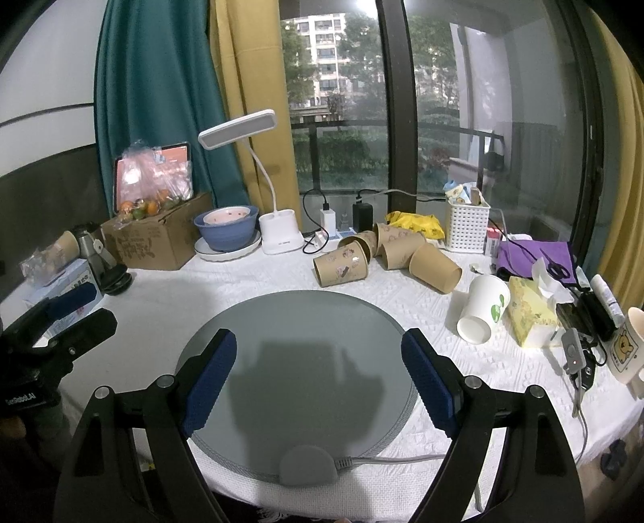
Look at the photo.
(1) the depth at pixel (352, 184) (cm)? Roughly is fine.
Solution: Its depth is about 70 cm.
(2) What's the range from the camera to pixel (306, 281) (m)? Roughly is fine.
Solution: Looks like 0.46 m.
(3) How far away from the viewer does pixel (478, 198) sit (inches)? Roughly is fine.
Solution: Roughly 18 in from the viewpoint.
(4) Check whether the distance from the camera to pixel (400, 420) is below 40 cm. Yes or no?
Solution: yes
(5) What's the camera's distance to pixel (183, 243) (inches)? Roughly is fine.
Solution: It's about 21 in away.
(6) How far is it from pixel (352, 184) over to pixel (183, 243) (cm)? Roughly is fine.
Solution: Around 49 cm, point to point.
